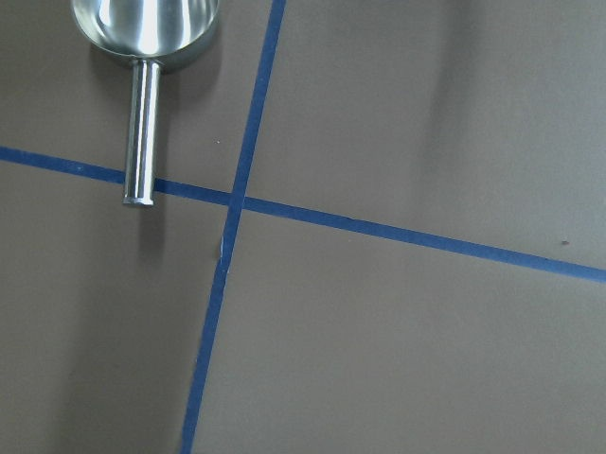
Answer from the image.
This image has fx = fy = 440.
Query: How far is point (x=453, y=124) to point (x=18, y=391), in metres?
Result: 0.382 metres
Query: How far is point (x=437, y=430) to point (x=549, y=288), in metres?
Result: 0.141 metres
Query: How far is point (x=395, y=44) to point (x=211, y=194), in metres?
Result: 0.182 metres
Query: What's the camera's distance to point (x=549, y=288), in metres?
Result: 0.343 metres
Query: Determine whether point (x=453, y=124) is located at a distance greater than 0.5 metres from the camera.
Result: nope
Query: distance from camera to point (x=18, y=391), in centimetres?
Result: 31.9 centimetres
